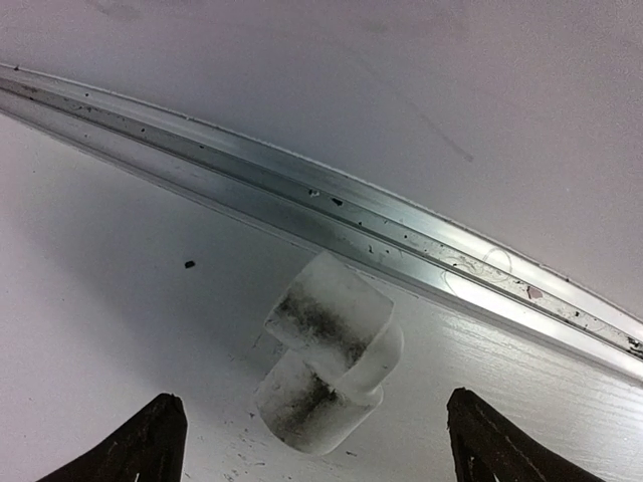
Depth-wise, of the aluminium rail seen at 402,241 and the smudged white cylinder seen at 332,346, the nearer is the smudged white cylinder.
The desk seen at 121,301 lies at roughly 0.151 metres from the camera.
The distance from the camera to the surface at 231,336 is 0.143 metres.
The surface at 232,332 sits deeper in the scene than the surface at 170,408, by 0.054 metres.
The distance from the camera to the surface at 192,407 is 0.151 metres.
The estimated depth of the surface at 533,169 from the camera is 0.111 metres.
Seen from the camera, the surface at 412,255 lies at a depth of 0.131 metres.
